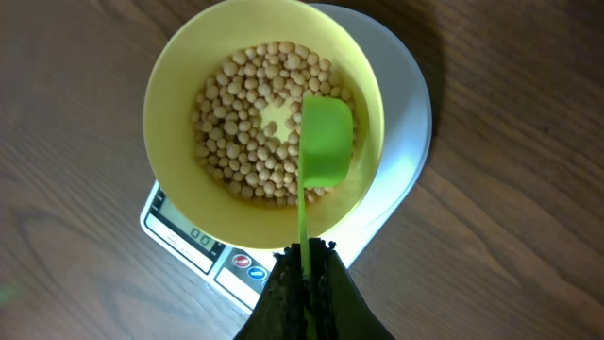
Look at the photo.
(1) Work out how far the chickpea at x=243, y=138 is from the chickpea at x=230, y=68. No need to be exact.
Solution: roughly 4 centimeters
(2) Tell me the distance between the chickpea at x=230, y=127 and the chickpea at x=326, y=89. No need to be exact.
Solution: roughly 6 centimeters
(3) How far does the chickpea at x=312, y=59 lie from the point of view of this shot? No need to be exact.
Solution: roughly 17 centimeters
